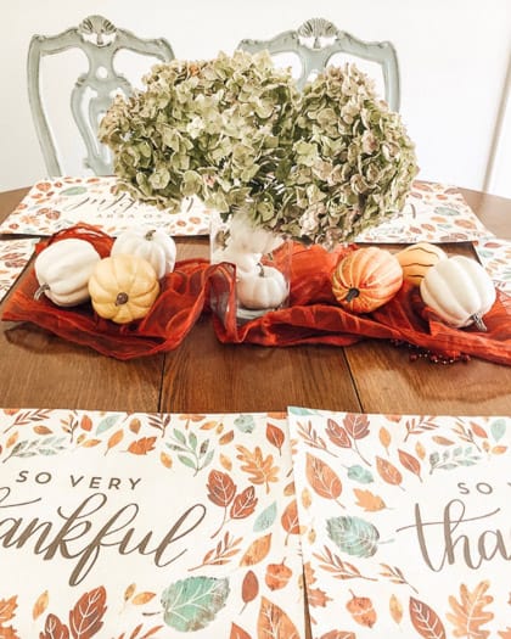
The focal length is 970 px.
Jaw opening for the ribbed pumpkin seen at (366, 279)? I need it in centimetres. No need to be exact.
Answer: 9 centimeters
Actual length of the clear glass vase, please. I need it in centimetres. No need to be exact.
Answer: 16 centimeters
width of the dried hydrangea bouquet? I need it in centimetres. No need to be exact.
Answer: 39 centimeters
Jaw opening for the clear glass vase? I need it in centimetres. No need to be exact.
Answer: 9 centimeters
